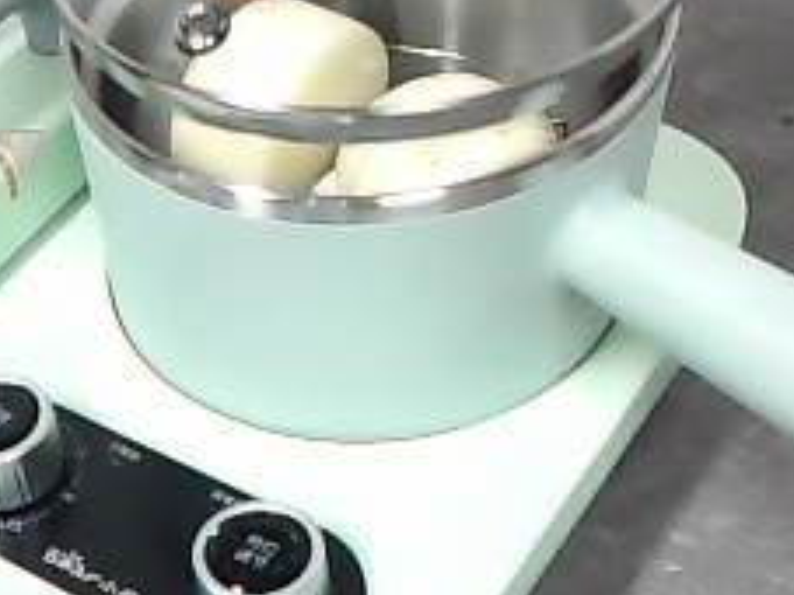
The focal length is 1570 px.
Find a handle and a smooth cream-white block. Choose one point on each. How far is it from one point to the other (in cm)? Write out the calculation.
Handle: at (767, 337), depth ≈ 35.0 cm
Smooth cream-white block: at (295, 50), depth ≈ 38.2 cm
Offset across the image ≈ 12.5 cm
Depth offset = 38.2 - 35.0 = 3.2 cm
Total distance = √(offset across the image² + depth offset²) = √(12.5² + 3.2²) = 12.9 cm
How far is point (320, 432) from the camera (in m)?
0.425
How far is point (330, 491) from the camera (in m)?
0.416
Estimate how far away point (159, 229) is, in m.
0.394
